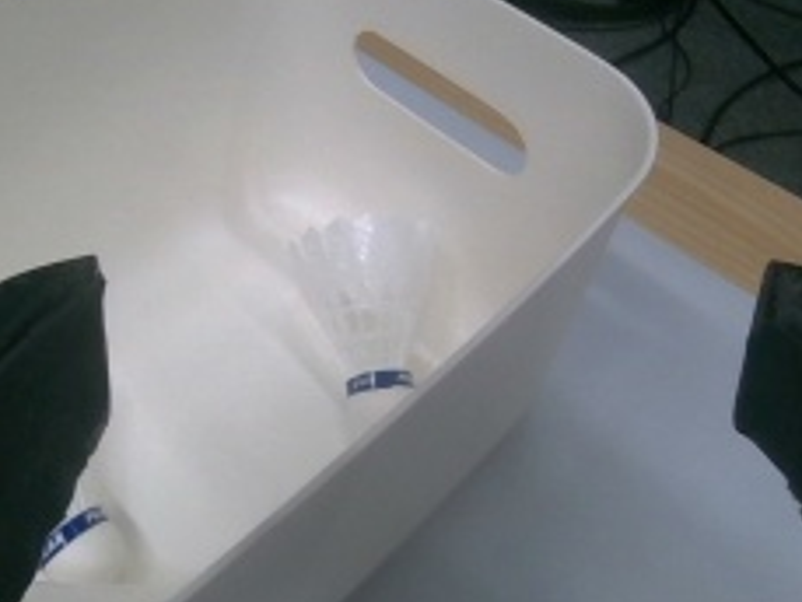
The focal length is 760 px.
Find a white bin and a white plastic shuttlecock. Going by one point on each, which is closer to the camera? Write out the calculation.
White bin: pixel (131, 113), depth ~ 30.2 cm
White plastic shuttlecock: pixel (365, 257), depth ~ 34.6 cm
Depths: 30.2 < 34.6
Answer: white bin
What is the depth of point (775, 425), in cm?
8.6
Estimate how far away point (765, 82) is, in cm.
141.6
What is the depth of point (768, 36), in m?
1.499
